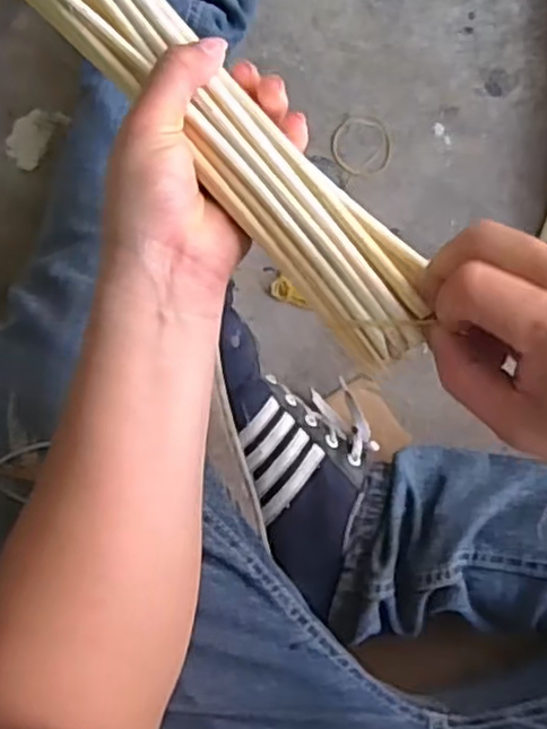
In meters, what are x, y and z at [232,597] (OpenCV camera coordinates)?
(-0.024, 0.136, 0.472)

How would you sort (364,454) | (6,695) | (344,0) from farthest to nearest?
(344,0) → (364,454) → (6,695)

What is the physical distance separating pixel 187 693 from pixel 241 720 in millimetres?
34

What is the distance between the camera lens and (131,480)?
1.169 feet

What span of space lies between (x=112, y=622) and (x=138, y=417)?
8.8 cm

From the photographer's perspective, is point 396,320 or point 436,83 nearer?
point 396,320

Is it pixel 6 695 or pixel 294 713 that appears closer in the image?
pixel 6 695

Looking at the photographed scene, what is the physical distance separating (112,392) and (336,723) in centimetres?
24.6

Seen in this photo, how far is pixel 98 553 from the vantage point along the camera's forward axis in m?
0.35

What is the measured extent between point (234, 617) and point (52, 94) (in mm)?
450

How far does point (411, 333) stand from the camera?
34.3 centimetres

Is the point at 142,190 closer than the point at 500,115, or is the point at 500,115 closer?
the point at 142,190

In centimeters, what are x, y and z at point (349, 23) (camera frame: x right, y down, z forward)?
(6.4, -28.5, 61.6)

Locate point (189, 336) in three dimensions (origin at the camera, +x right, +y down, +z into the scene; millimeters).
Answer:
(-40, -14, 363)

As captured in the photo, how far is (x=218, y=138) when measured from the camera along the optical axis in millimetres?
357

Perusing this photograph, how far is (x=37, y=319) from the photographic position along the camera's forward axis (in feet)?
1.57

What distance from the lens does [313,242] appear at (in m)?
0.35

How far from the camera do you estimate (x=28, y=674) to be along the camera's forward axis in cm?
33.6

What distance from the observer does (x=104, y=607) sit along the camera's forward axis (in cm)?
34.8

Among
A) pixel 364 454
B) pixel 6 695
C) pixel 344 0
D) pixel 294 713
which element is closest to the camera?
pixel 6 695

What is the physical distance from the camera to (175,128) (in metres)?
0.35

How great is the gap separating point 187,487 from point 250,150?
163mm

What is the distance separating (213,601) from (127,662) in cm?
12.1
